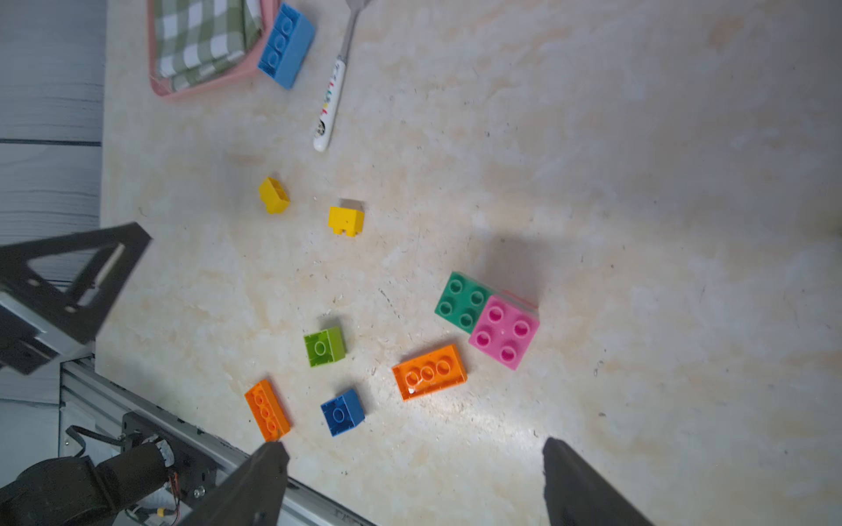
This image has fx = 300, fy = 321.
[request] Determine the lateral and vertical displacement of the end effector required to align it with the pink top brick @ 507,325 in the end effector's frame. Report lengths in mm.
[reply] right: 59 mm / down: 25 mm
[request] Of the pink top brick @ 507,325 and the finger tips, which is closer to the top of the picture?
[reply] the pink top brick @ 507,325
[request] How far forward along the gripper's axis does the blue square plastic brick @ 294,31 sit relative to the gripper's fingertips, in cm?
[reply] 27.6 cm
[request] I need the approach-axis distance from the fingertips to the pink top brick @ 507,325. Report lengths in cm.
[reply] 9.9 cm
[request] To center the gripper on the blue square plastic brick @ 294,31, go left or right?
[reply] left
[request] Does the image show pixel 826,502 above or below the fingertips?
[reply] below
